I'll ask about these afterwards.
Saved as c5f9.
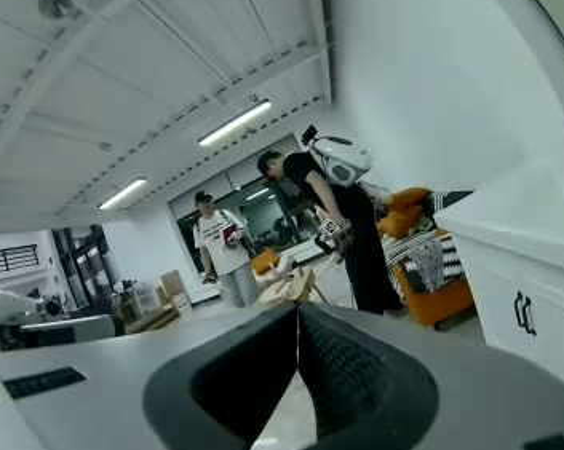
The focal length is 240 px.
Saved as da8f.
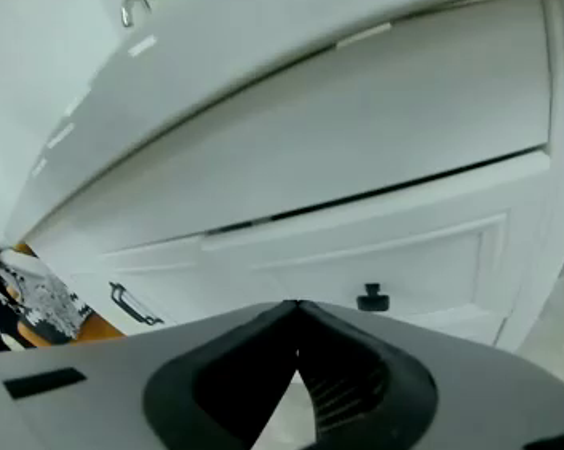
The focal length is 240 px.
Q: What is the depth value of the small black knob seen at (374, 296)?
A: The camera is 23 cm from the small black knob seen at (374, 296).
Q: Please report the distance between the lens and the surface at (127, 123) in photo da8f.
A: 11 cm from the camera.
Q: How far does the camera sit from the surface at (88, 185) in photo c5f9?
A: Depth: 363 cm.
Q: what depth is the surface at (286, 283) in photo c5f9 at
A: 220 cm, roughly.
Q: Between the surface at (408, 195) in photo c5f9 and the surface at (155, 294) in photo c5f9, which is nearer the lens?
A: The surface at (408, 195) in photo c5f9 sits closer.
